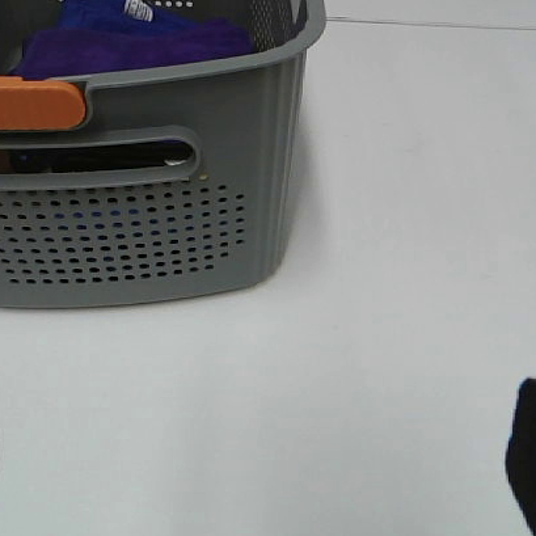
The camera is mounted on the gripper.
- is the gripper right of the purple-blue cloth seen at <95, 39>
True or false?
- true
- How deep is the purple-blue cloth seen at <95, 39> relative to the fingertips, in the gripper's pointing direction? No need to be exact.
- I'd say 17 in.
